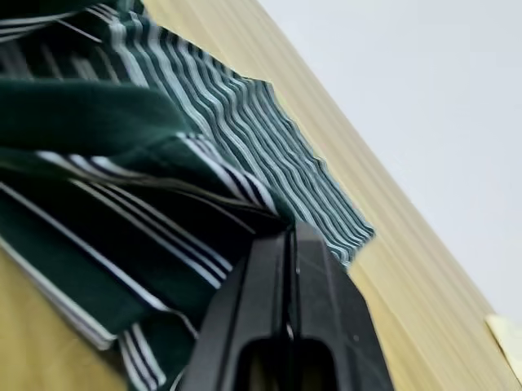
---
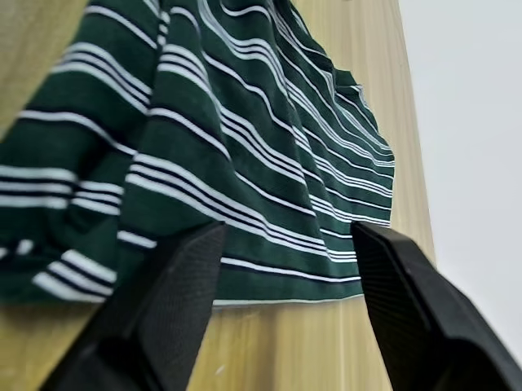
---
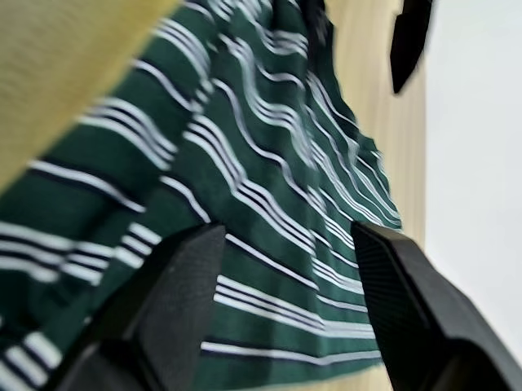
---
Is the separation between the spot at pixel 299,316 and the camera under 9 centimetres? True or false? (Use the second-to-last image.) False
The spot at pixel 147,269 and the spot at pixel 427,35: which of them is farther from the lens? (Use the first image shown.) The spot at pixel 427,35
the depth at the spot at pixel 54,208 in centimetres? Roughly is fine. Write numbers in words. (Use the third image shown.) Nine centimetres
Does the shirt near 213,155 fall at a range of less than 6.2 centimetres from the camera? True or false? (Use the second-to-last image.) False
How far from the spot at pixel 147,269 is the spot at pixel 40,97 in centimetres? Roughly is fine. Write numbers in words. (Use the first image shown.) Eight centimetres
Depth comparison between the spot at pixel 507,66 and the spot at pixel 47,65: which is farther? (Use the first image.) The spot at pixel 507,66
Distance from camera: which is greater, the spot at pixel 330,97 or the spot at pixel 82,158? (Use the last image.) The spot at pixel 330,97
